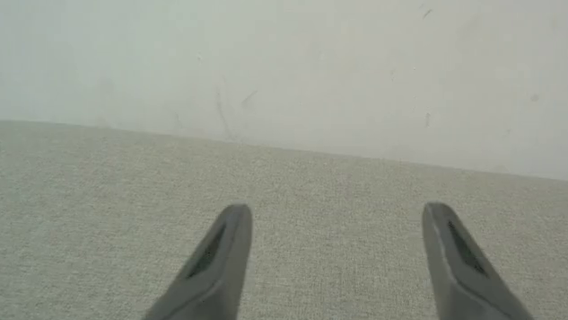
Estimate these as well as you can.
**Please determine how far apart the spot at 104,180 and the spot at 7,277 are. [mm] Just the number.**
111

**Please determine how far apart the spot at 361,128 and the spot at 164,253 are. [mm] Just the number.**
348

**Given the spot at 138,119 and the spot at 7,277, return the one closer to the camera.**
spot at 7,277

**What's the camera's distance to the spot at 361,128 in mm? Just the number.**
566

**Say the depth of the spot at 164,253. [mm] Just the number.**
280

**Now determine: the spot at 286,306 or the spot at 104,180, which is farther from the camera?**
spot at 104,180

